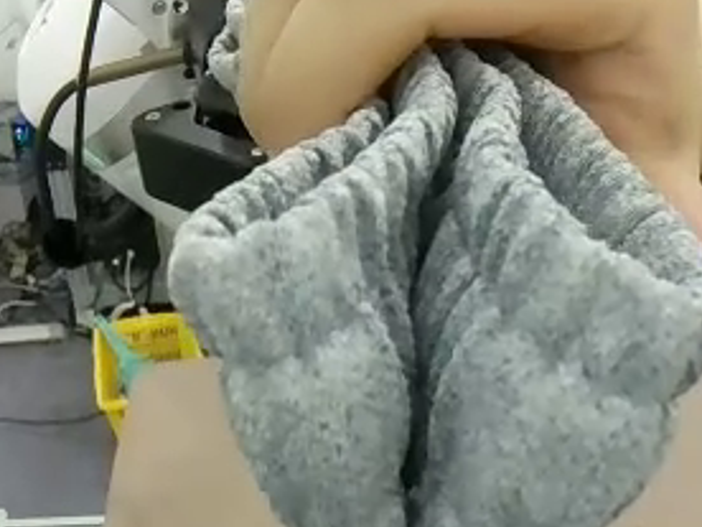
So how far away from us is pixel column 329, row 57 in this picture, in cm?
14 cm
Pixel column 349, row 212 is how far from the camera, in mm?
82 mm
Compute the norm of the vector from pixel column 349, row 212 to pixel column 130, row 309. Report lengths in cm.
250 cm
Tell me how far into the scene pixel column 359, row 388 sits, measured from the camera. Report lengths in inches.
3 in
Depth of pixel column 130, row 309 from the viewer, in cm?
251 cm
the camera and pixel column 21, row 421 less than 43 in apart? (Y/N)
N
